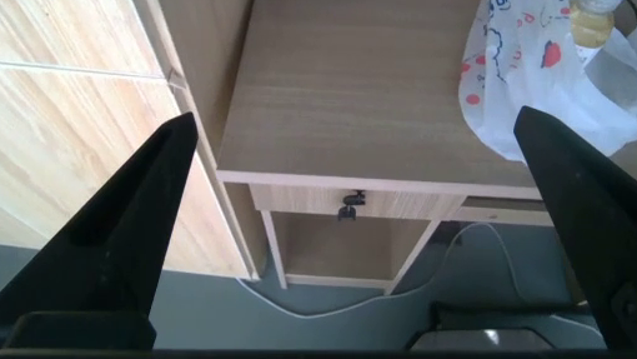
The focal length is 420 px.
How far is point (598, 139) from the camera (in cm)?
41.5
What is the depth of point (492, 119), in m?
0.46
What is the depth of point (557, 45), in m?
0.41
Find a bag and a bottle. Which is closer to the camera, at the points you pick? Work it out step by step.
Bag: pixel (522, 70), depth: about 44.8 cm
Bottle: pixel (597, 0), depth: about 39.4 cm
Comparison: 39.4 < 44.8
Closer to the camera: bottle
